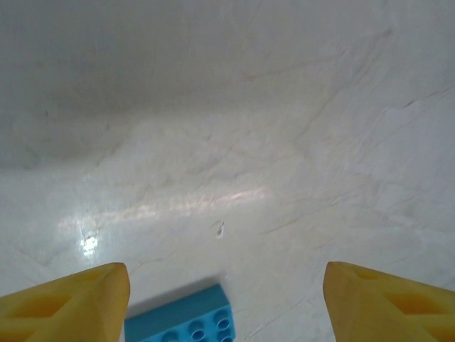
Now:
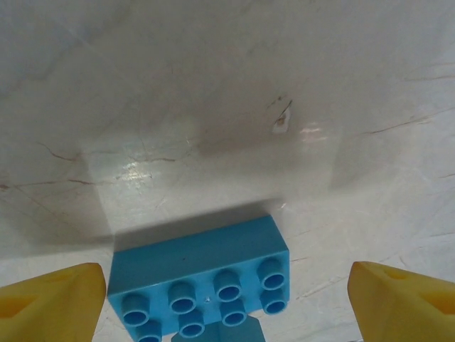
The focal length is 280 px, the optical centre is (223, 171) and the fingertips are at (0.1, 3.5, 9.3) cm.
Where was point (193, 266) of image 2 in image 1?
[176, 321]
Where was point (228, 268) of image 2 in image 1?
[196, 319]
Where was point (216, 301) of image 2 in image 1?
[191, 341]
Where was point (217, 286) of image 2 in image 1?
[191, 332]
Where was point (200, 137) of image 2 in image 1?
[175, 247]
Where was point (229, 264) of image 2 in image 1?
[197, 317]
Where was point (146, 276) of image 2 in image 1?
[147, 332]
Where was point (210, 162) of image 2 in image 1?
[182, 258]
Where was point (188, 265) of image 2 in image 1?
[172, 321]
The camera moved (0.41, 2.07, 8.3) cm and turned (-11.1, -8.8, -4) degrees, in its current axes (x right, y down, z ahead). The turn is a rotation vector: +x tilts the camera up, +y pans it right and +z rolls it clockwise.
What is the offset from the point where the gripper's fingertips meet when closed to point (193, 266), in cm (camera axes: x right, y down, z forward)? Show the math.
Match in image 1: (176, 321)
Lens distortion: small
With the camera's turn undone = (176, 321) rotated by (11.1, 8.8, 4) degrees = (214, 254)
Disparity in x = 214 - 193 = 21 px
Pixels from centre = 214 - 223 = -9 px
Depth = (focal length × move right - pixels from centre × move ahead) / disparity = (280 × 0.41 - (-9) × 8.3) / 21 = (114.8 - (-74.7)) / 21 = 189.5 / 21 = 9.0 cm
Right of the camera = (x - centre x) × depth / focal length = (193 - 223) × 9.0 / 280 = -1.0 cm
Down from the camera = (y - centre y) × depth / focal length = (266 - 171) × 9.0 / 280 = 3.1 cm
Offset = (right, down, depth) - fingertips = (-1.0, 3.1, 9.0) - (0.1, 3.5, 9.3) = (-1.1, -0.4, -0.3) cm
Between the fingers? yes
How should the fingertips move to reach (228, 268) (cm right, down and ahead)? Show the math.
Match in image 1: (196, 319)
Lens distortion: small, but the parallax is too slight for a reliable depth
Depth ≈ 9.6 cm
Right of the camera = (x - centre x) × depth / focal length = (228 - 223) × 9.6 / 280 = 0.2 cm
Down from the camera = (y - centre y) × depth / focal length = (268 - 171) × 9.6 / 280 = 3.3 cm
Offset = (right, down, depth) - fingertips = (0.2, 3.3, 9.6) - (0.1, 3.5, 9.3) = (0.1, -0.2, 0.3) cm
Between the fingers? yes
